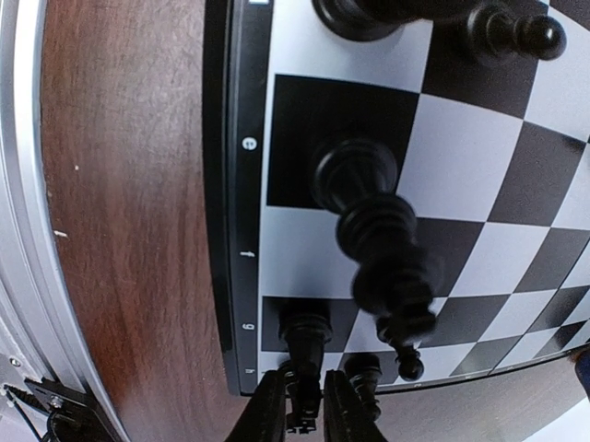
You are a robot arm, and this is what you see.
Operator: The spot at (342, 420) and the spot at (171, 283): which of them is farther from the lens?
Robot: the spot at (171, 283)
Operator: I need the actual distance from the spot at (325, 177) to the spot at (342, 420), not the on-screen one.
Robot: about 0.055 m
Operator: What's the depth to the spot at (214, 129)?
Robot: about 0.065 m
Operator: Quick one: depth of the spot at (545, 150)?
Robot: about 0.068 m
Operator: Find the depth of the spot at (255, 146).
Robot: about 0.067 m
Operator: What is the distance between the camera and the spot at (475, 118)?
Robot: about 0.064 m
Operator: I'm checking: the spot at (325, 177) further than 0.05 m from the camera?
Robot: yes
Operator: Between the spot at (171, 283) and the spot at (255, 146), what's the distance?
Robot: about 0.072 m
